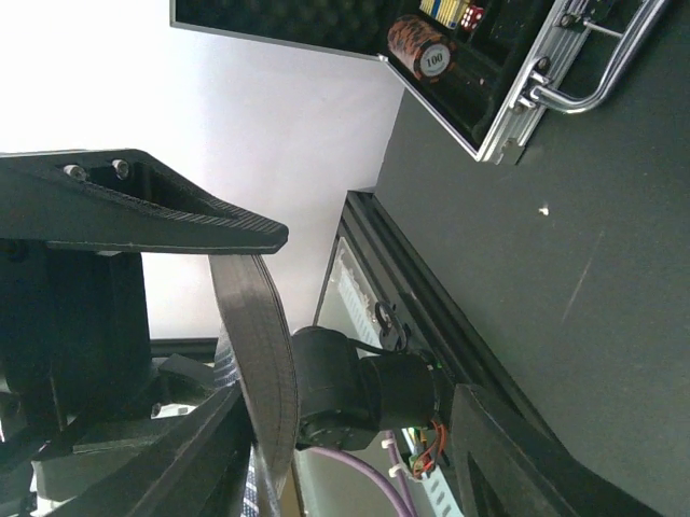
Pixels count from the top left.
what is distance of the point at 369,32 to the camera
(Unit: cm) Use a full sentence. In camera coordinates, the point at 369,32 has a depth of 41.9 centimeters.
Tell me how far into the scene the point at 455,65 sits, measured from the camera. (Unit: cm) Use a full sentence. Relative to the camera, the point at 455,65 sits at a depth of 35.5 centimeters.
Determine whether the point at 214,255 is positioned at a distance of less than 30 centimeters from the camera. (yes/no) Yes.
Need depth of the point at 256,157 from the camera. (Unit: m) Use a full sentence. The z-distance from the camera to the point at 256,157 is 0.535 meters.
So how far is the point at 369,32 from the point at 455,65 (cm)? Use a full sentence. From the point at 369,32 to the point at 455,65 it is 11.3 centimeters.
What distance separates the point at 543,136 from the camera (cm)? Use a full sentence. Measured from the camera, the point at 543,136 is 27.8 centimeters away.
